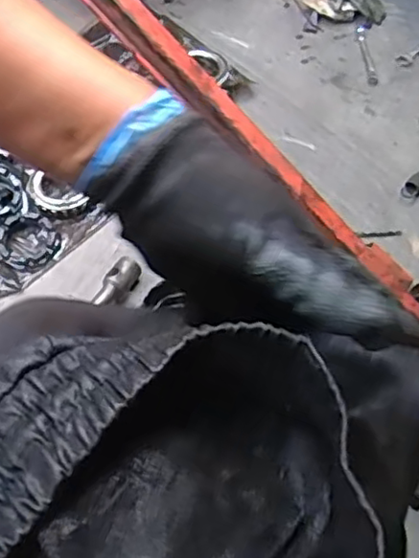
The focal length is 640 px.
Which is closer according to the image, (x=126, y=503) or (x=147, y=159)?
(x=126, y=503)

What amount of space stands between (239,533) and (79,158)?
17.4 cm

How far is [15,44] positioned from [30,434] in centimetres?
16.9

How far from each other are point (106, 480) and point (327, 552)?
0.090 m

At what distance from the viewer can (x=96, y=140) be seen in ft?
0.954

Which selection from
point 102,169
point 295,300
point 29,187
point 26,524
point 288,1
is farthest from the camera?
point 288,1

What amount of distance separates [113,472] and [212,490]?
0.043 metres

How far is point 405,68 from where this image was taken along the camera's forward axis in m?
1.487

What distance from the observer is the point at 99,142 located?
29.0cm

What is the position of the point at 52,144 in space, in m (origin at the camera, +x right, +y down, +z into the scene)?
(-0.075, -0.064, 0.297)

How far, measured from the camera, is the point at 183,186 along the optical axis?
28.3 cm

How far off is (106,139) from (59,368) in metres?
0.104

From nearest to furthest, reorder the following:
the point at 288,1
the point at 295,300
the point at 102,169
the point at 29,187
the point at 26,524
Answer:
the point at 26,524 < the point at 295,300 < the point at 102,169 < the point at 29,187 < the point at 288,1

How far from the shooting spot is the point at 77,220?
49.28 inches

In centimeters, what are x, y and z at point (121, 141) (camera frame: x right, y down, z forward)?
(-4.0, -6.3, 28.7)

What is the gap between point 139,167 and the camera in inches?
11.41

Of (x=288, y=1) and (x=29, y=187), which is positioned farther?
(x=288, y=1)

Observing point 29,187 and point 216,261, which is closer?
point 216,261

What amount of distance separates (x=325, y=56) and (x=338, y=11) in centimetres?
14.4

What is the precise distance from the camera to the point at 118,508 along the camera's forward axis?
25.1 cm

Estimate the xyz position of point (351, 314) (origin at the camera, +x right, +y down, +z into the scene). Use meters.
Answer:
(0.055, 0.013, 0.259)

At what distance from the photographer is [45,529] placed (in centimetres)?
24.3

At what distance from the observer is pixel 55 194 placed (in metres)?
1.268
